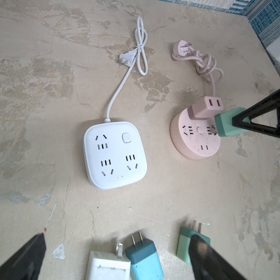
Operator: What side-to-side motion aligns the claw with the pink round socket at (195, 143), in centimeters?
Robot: right 15.5 centimeters
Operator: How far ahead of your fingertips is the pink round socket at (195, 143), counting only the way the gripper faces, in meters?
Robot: 0.200 meters
